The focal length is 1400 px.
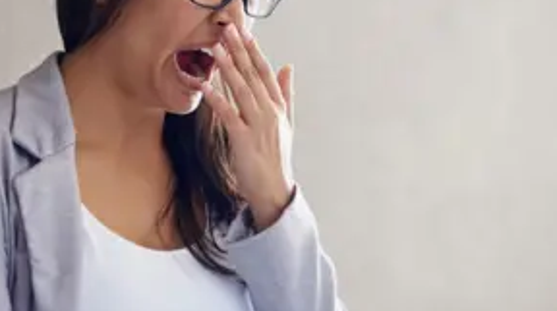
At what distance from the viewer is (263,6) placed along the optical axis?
1.39 metres

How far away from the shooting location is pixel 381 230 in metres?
2.38

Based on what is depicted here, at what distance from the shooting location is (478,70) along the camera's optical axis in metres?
2.47

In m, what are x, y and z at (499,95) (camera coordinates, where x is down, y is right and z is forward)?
(-0.11, 0.40, 2.50)

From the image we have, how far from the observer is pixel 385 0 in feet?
7.68

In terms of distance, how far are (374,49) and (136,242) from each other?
1.00 meters

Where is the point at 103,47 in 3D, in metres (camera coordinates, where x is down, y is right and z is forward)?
(-0.11, -0.18, 1.42)

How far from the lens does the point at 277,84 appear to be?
56.5 inches

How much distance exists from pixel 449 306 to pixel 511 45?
1.58 feet

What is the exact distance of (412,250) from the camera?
7.94ft

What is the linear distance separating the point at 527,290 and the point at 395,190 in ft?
1.21

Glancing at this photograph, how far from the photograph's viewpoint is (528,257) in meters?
2.56

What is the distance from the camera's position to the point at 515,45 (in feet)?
8.24

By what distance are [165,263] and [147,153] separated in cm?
14

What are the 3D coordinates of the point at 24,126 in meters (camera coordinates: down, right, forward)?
(-0.03, -0.25, 1.36)

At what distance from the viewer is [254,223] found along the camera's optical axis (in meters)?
1.48

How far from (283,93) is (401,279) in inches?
39.9

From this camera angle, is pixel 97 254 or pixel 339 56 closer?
pixel 97 254

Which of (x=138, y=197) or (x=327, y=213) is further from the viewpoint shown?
(x=327, y=213)

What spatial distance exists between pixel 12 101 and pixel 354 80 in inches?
39.8

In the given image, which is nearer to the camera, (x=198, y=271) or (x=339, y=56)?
(x=198, y=271)
